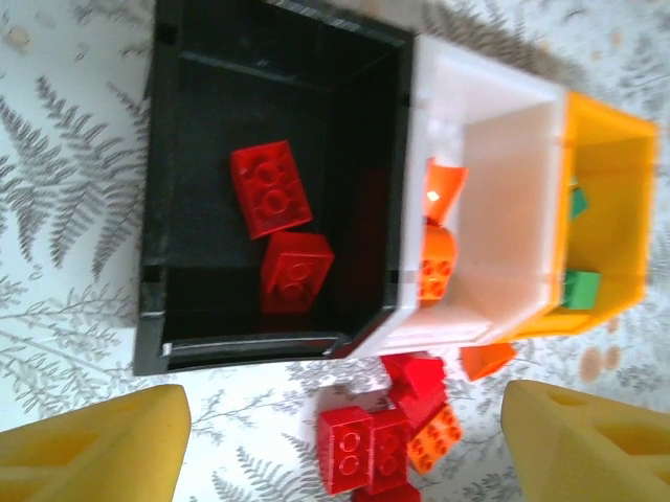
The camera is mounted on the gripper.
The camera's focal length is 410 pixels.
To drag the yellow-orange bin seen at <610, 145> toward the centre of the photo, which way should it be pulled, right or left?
left
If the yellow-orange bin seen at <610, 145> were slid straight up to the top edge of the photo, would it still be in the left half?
no
